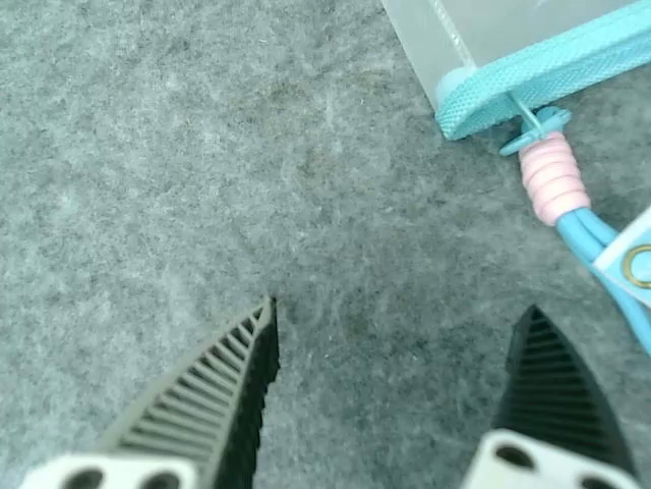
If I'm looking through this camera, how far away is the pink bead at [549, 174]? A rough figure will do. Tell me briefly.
In camera coordinates, the pink bead at [549, 174] has a depth of 15cm.
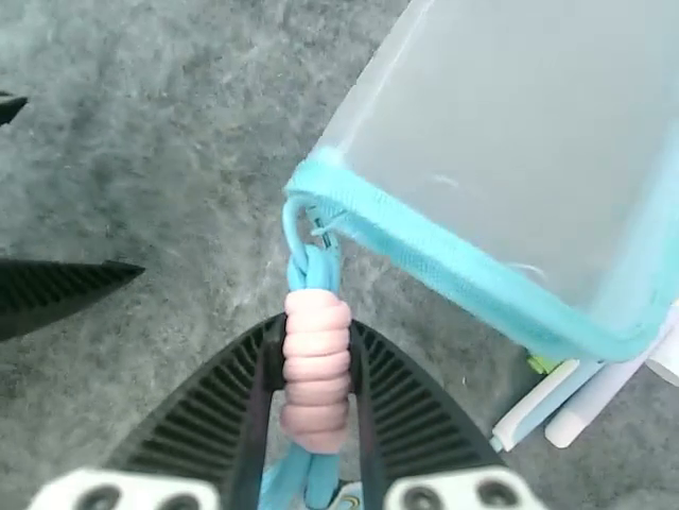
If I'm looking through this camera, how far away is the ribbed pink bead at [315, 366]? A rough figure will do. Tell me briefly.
In camera coordinates, the ribbed pink bead at [315, 366] has a depth of 12cm.
